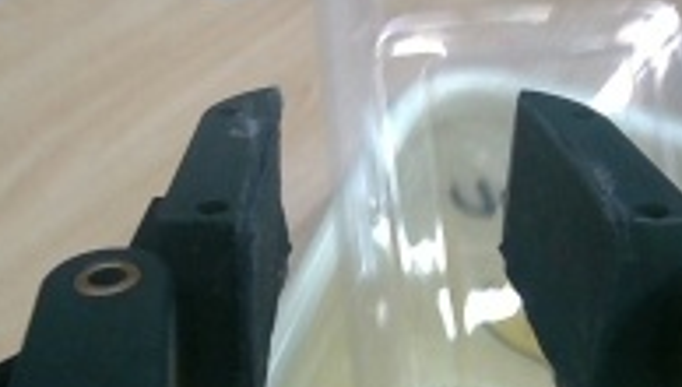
1. the depth at point (131,371)?
[A] 41 millimetres
[B] 63 millimetres
B
2. the depth at point (22,131)?
[A] 376 millimetres
[B] 578 millimetres
A
3. the depth at point (314,36)?
[A] 423 millimetres
[B] 924 millimetres
A
4. the depth at point (645,223)?
[A] 17 millimetres
[B] 36 millimetres
[C] 171 millimetres
[D] 79 millimetres
D
5. the depth at point (223,318)?
[A] 133 millimetres
[B] 82 millimetres
[C] 216 millimetres
B
6. the depth at point (244,353)?
[A] 136 millimetres
[B] 84 millimetres
B
7. What is the Euclidean distance between point (131,371) and point (22,131)?
[A] 347 millimetres
[B] 511 millimetres
A
